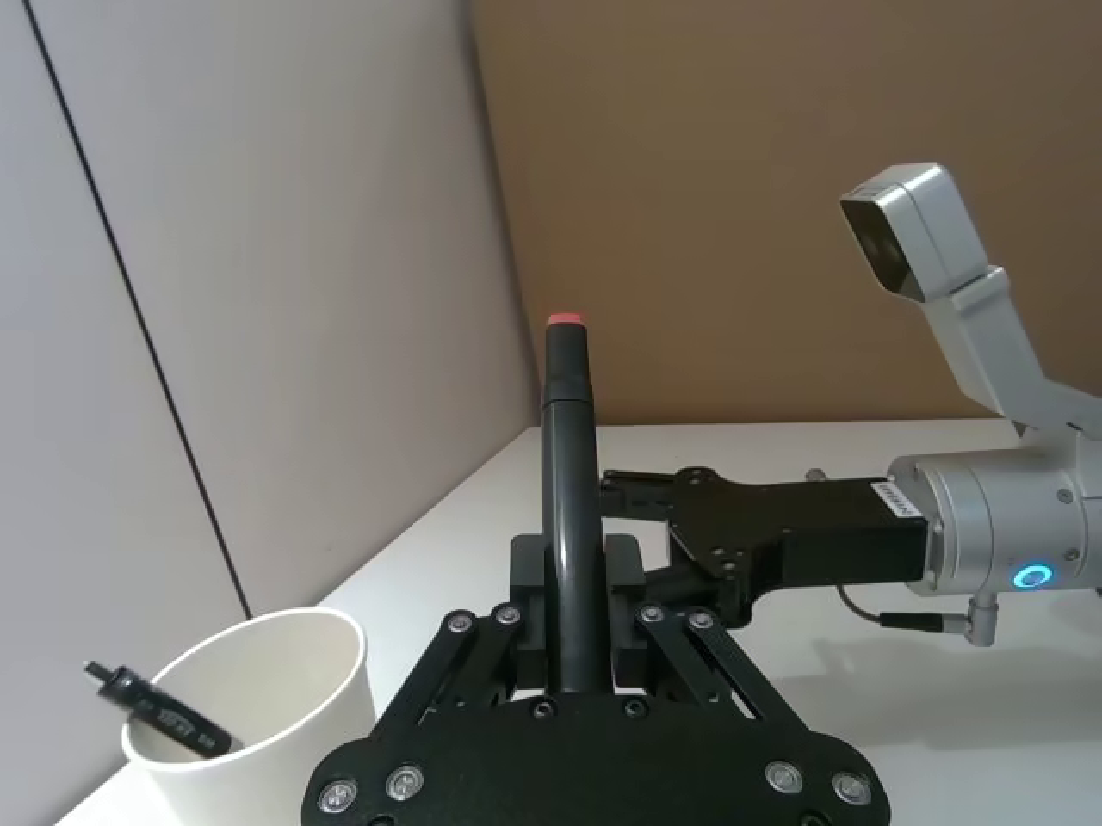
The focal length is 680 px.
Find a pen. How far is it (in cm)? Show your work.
Position in the image: (572, 446)
Endpoints: (542, 505), (599, 502)
Span in pixels = √((599 − 542)² + (505 − 502)²) = 57 px
True span ≈ 1.5 cm
Distance = focal length × true span ÷ span in pixels = 680 × 1.5 ÷ 57 = 17.9 cm
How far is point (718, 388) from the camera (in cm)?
75.4
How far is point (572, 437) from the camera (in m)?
0.18
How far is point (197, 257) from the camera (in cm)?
44.4
